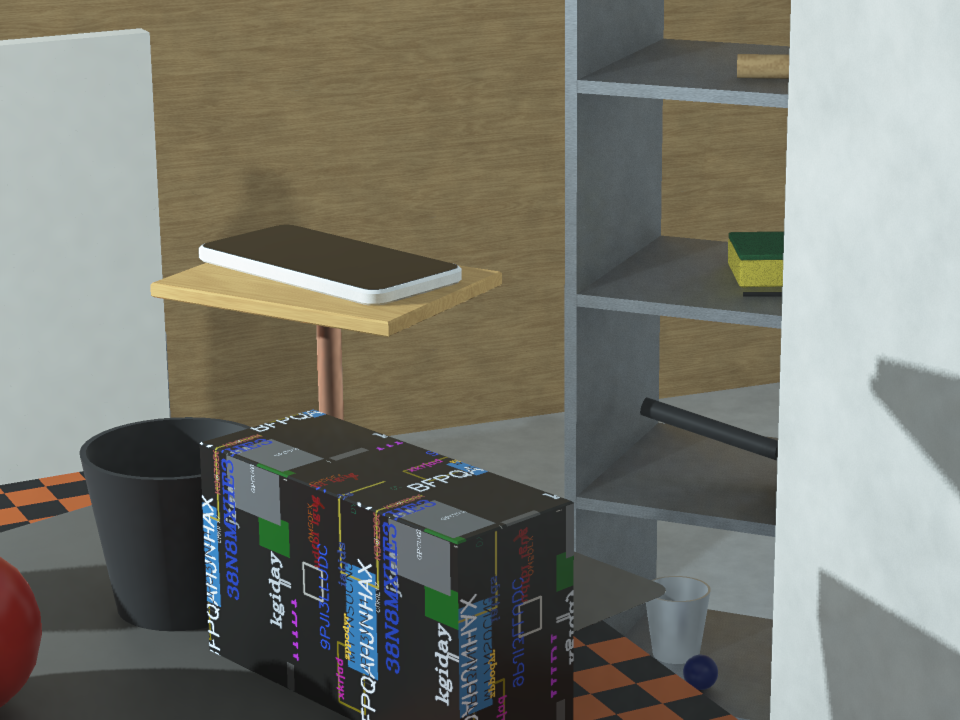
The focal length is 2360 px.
- How far into the scene is the box at pixel (387,575), counting from the camera in cm?
- 99.0 cm
- What's the camera depth reading for the phone at pixel (331,264) in cm?
- 123.5 cm
- Compute the depth of the cup at pixel (153,517) in camera coordinates. Report lengths in cm.
- 109.7 cm
- When you look at this picture and think about how far things are from the camera, which would you say is nearer, the spot at pixel (26,66) or the spot at pixel (251,435)?
- The spot at pixel (251,435)
- Depth of the spot at pixel (416,277) from the viewer in cm?
- 120.9 cm
- How far are the spot at pixel (272,642) and the spot at pixel (251,435) from each other in cm?
- 9.5 cm
- depth check: the spot at pixel (272,642) vs the spot at pixel (712,162), which is farther
- The spot at pixel (712,162)
- Estimate how far from the lens the spot at pixel (119,592) is. Report lengths in cm.
- 113.0 cm
